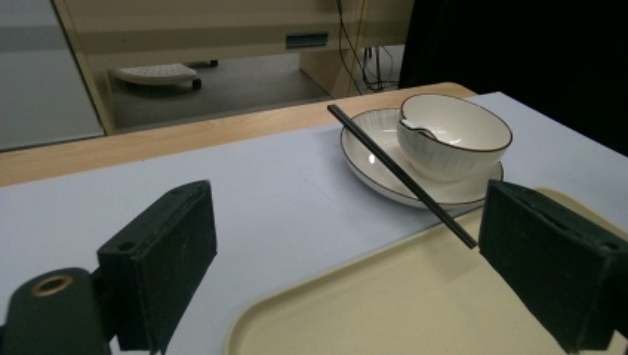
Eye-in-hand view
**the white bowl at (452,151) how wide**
Roughly 10.2 centimetres.

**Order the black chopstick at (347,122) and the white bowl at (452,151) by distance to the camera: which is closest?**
Looks like the white bowl.

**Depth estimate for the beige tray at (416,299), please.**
I'd say 24.8 centimetres.

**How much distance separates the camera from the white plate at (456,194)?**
It's 34.0 centimetres away.

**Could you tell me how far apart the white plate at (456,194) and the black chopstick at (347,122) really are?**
It comes to 14.4 centimetres.

